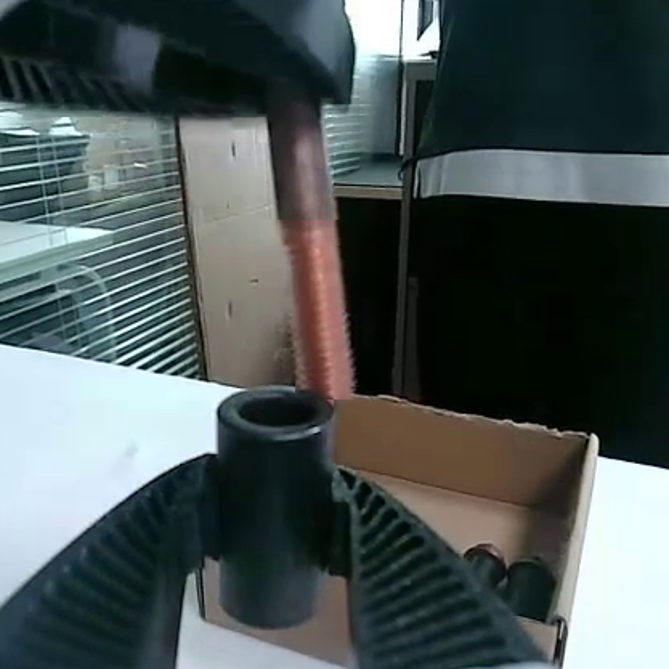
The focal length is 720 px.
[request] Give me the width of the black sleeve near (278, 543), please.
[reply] 2.2 centimetres
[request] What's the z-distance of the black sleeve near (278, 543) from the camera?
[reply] 13.2 centimetres
